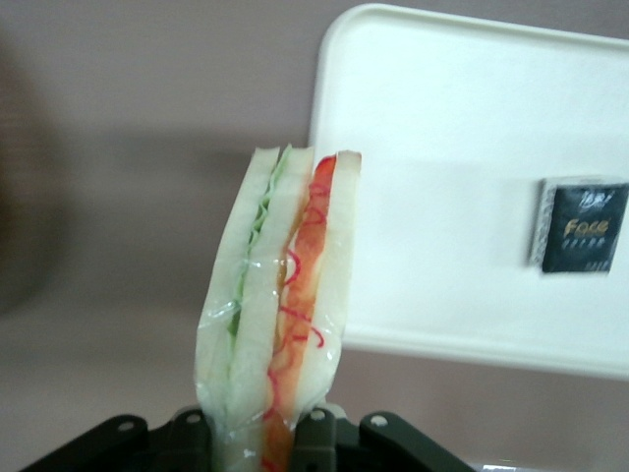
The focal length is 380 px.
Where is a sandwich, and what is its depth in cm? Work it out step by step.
Position in the image: (271, 324)
Opposite edges: (204, 302), (345, 317)
Apparent size = sqrt((345 - 204)^2 + (317 - 302)^2) = 142 px
Actual size: about 4.7 cm
Distance = focal length * actual size / apparent size = 380 * 4.7 / 142 = 12.6 cm
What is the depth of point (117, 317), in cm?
35.5
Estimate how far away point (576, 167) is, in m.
0.300
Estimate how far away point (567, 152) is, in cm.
29.6
